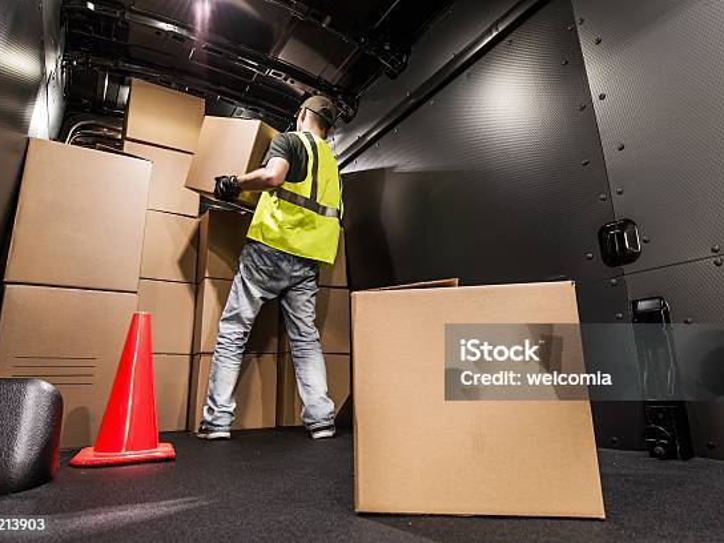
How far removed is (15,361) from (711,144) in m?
2.47

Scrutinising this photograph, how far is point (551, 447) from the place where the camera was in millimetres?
695

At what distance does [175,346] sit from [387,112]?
185 cm

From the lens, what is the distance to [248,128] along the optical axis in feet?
7.10

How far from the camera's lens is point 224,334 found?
1.94 metres

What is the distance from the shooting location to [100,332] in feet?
5.80

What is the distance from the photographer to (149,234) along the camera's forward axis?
7.65 ft

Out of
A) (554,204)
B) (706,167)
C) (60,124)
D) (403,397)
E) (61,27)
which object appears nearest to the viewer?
(403,397)

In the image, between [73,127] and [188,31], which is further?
[73,127]

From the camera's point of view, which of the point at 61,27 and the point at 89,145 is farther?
the point at 89,145

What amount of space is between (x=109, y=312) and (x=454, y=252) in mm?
1564

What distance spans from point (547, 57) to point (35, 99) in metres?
2.23

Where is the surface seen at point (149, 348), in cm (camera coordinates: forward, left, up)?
(158, 80, -29)

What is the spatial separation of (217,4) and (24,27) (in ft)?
3.11

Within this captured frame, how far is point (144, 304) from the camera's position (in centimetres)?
222

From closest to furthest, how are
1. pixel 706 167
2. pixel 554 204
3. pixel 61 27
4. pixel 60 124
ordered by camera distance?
pixel 706 167
pixel 554 204
pixel 61 27
pixel 60 124

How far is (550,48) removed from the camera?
5.41 feet

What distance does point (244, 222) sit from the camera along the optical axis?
2380 millimetres

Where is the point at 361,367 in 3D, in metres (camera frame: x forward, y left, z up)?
(0.76, 0.00, -0.18)

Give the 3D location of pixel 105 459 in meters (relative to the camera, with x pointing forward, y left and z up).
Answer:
(1.30, 0.80, -0.59)

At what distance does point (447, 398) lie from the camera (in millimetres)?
737

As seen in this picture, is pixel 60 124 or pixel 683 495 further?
pixel 60 124

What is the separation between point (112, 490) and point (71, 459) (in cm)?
53
